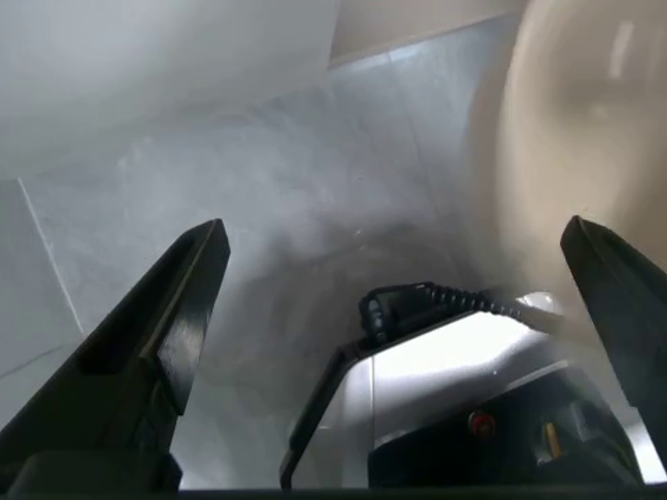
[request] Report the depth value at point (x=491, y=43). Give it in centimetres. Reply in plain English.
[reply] Point (x=491, y=43) lies at roughly 72.0 centimetres from the camera.
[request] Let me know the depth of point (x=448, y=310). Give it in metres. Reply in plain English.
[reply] From the lens, point (x=448, y=310) is about 0.476 metres away.
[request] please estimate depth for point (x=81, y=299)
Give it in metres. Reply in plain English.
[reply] Point (x=81, y=299) appears at a camera distance of 0.663 metres.
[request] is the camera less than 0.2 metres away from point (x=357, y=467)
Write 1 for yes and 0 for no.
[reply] 0
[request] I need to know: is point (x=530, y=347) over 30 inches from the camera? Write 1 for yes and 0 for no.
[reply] 0
